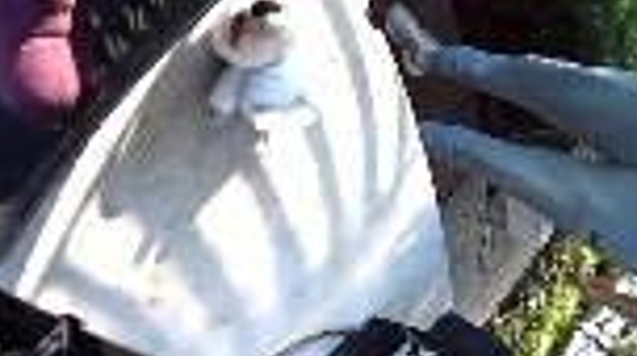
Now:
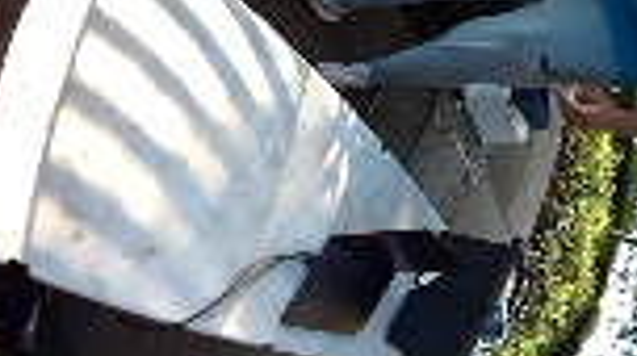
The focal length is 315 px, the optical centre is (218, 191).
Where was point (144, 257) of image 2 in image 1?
[216, 324]
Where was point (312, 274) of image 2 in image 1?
[344, 344]
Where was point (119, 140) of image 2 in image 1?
[241, 208]
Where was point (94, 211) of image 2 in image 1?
[190, 277]
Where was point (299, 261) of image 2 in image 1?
[342, 335]
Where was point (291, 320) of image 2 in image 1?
out of view
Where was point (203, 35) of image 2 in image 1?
[365, 103]
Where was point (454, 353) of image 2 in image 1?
out of view
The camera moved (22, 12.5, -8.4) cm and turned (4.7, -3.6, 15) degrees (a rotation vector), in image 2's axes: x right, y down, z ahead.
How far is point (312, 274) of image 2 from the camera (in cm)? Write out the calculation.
Match in image 1: (344, 344)
Lens distortion: too large to triangulate
Estimated depth ≈ 71.0 cm
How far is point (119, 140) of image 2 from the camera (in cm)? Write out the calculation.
Match in image 1: (241, 208)
Lens distortion: small
Without the rotation = (241, 208) rotated by (-4.7, 3.6, -15) degrees = (268, 225)
Disparity in x = 268 − 119 = 149 px
Pixels from centre = 268 − 218 = 50 px
Depth = (focal length × move right − pixels from centre × move ahead) ÷ disparity = (315 × 22 − 50 × (-8.4)) ÷ 149 = (6930 − (-420)) ÷ 149 = 7350 ÷ 149 = 49.3 cm
